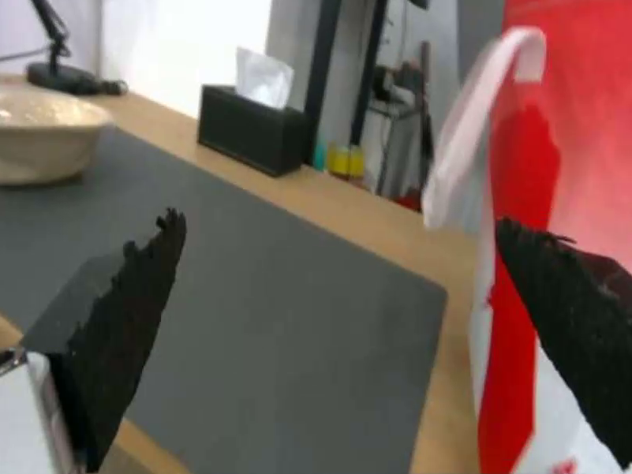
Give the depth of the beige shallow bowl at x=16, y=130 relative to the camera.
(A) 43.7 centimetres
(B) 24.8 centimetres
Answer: (A)
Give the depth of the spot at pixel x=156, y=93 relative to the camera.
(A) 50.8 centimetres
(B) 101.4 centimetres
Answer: (B)
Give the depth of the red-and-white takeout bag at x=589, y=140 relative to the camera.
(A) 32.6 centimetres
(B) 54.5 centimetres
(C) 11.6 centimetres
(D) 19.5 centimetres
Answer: (D)
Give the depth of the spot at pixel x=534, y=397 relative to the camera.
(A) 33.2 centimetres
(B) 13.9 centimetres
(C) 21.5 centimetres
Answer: (C)
